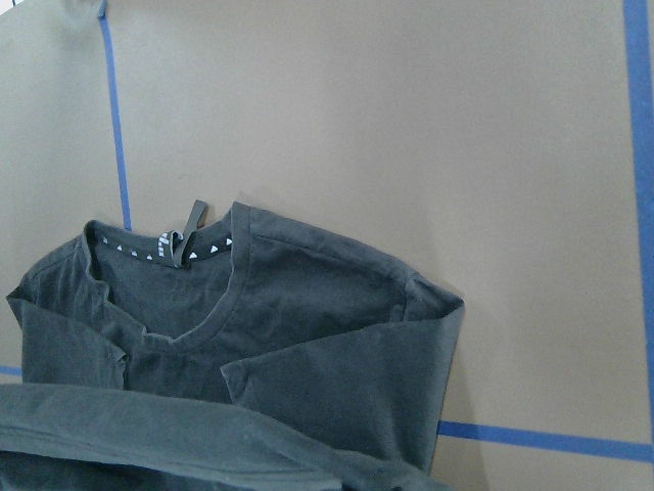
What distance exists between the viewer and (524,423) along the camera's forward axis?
0.27 m

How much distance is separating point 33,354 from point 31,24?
1.147ft

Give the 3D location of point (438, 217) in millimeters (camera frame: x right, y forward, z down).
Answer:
(68, 289, -16)

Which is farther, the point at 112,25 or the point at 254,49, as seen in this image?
the point at 112,25

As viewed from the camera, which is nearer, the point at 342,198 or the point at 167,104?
the point at 342,198

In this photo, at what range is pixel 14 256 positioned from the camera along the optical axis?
532 millimetres

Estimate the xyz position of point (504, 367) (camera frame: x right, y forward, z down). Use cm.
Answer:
(10.3, 27.6, 7.2)

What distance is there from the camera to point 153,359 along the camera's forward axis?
0.42m

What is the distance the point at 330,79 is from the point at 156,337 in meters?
0.26

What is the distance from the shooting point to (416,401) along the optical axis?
29.7 centimetres

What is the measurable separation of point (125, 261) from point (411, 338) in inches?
10.98

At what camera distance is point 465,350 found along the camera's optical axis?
0.29 m

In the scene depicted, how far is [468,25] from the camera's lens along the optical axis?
27.4cm

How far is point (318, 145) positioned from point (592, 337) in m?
0.20

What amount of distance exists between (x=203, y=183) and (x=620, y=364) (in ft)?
1.01

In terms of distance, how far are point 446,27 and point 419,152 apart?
7.5cm

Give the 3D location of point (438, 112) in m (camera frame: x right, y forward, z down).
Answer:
(0.067, 0.286, -0.080)

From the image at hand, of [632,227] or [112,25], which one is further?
[112,25]

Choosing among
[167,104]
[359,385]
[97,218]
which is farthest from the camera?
[97,218]

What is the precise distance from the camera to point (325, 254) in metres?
0.32

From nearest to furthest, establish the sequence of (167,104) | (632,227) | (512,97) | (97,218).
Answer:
(632,227), (512,97), (167,104), (97,218)

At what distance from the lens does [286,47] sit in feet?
1.10

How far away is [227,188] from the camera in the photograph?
37.2cm
